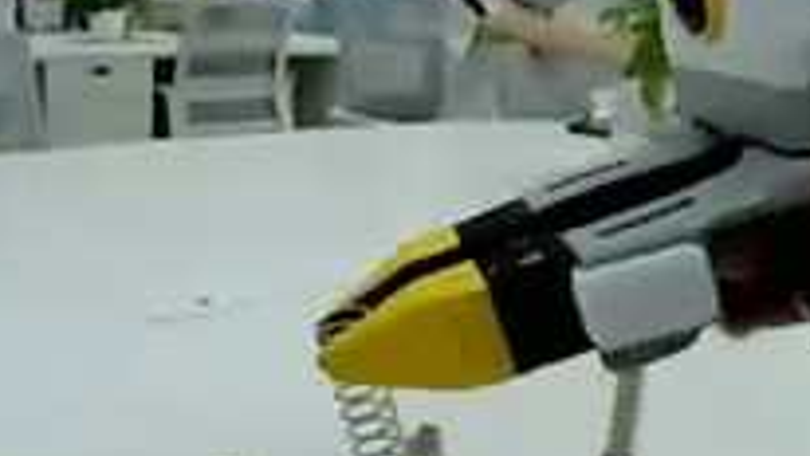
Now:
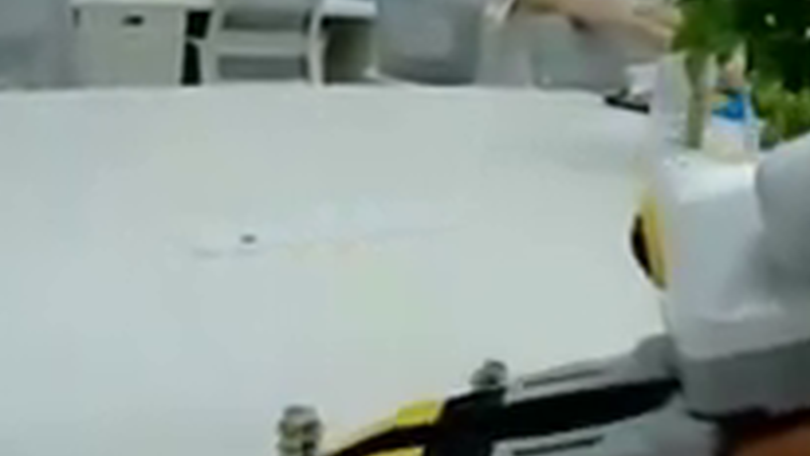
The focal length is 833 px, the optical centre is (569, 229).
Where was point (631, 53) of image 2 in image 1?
[592, 78]
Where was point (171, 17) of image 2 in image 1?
[137, 66]
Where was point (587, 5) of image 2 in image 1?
[546, 32]
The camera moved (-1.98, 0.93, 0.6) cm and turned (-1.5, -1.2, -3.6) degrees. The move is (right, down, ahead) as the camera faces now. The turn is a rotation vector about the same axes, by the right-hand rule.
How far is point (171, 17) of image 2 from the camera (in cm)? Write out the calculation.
Match in image 1: (137, 66)
Lens distortion: too large to triangulate
Depth ≈ 267.9 cm
